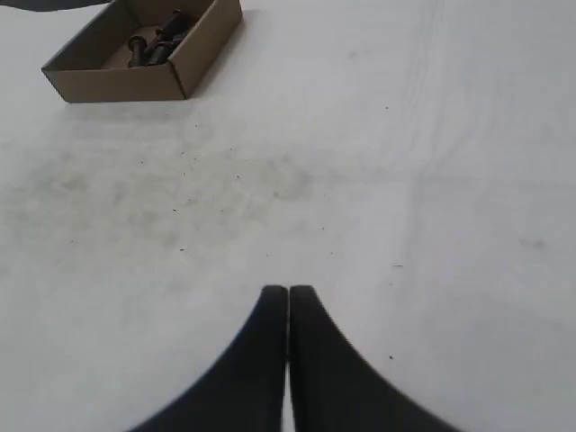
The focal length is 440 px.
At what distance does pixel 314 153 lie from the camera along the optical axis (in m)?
0.318

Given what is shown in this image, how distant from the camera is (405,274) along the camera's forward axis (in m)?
0.236

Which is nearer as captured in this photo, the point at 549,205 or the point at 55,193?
the point at 549,205

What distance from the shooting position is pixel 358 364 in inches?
3.14

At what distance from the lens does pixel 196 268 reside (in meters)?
0.272

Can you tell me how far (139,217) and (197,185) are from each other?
47 millimetres

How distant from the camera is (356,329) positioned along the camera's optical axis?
22.2cm

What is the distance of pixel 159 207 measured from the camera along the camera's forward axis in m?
0.318

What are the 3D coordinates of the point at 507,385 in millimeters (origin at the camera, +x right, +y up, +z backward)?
(94, -81, -190)

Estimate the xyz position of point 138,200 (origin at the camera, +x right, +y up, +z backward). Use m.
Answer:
(-0.111, -0.003, -0.328)

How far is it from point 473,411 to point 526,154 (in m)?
0.159

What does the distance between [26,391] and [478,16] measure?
42.9cm

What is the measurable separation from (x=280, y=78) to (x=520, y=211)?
9.06 inches

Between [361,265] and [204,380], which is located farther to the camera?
[361,265]

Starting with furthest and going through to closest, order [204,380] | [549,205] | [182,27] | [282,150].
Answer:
[182,27], [282,150], [549,205], [204,380]

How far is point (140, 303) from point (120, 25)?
1.268ft

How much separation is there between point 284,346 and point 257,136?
0.261m

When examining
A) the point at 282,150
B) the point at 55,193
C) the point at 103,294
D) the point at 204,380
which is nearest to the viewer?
the point at 204,380

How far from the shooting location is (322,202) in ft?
0.933

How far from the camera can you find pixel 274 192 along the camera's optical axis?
30.1cm

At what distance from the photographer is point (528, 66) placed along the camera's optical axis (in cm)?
32.5

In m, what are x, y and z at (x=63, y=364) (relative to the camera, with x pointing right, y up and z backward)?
(-0.126, -0.094, -0.250)
